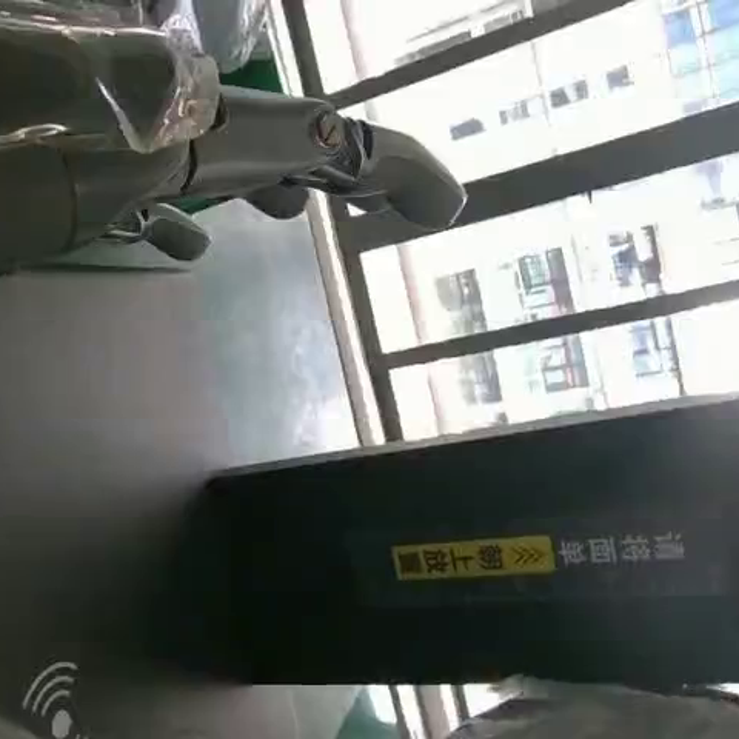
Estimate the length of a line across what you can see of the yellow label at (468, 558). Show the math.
Actual size: about 8.6 cm
Endpoints: (394, 564), (553, 553)
Apparent size = sqrt((553 - 394)^2 + (564 - 553)^2) = 159 px
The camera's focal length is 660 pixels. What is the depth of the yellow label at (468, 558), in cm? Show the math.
Distance from the camera = focal length * actual size / apparent size = 660 * 8.6 / 159 = 35.7 cm
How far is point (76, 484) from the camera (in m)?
0.314
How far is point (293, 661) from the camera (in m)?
0.409
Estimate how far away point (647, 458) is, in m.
0.316
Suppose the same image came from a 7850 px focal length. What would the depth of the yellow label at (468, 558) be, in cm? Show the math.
Distance from the camera = focal length * actual size / apparent size = 7850 * 8.6 / 159 = 424.6 cm
